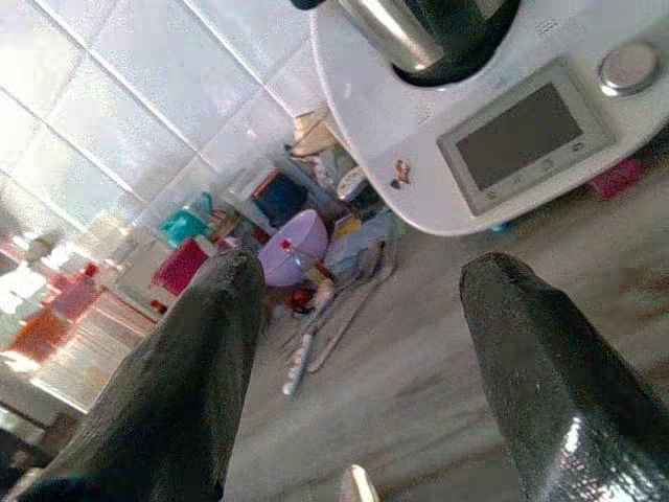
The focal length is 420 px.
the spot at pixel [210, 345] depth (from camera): 7cm
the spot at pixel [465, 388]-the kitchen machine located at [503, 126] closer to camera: the spot at pixel [465, 388]
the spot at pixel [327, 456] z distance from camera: 35cm
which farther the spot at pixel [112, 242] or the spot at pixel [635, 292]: the spot at pixel [112, 242]
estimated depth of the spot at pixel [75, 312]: 60cm
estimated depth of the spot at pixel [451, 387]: 31cm
